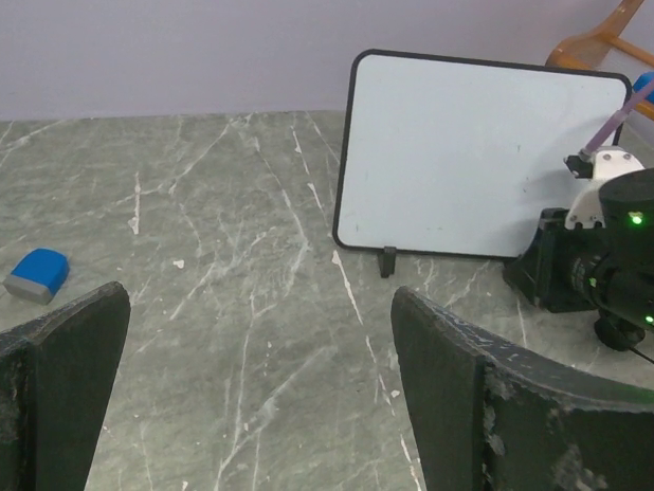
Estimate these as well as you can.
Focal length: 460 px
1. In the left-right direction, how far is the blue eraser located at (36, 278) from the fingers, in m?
Relative to the jaws, the side-to-side position of the blue eraser located at (36, 278) is 0.232 m left.
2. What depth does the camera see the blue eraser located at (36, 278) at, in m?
From the viewpoint of this photo, the blue eraser located at (36, 278) is 0.446 m away.
